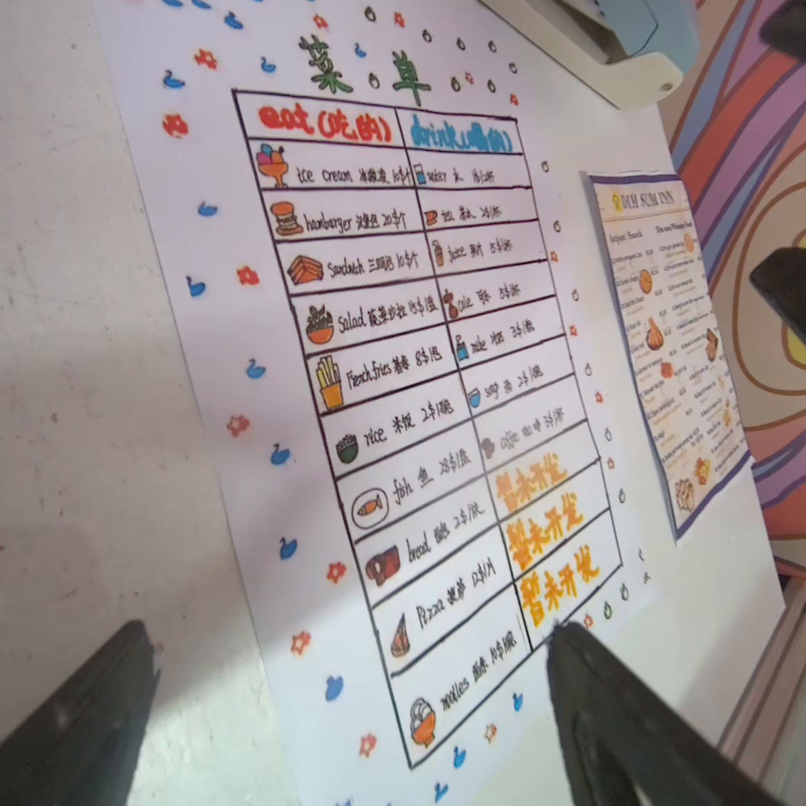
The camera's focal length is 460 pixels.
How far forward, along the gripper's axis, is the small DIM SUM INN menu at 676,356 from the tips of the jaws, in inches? About 8.5 inches
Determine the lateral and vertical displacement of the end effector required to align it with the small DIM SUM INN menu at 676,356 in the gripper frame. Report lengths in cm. Right: 21.6 centimeters; down: 3.2 centimeters
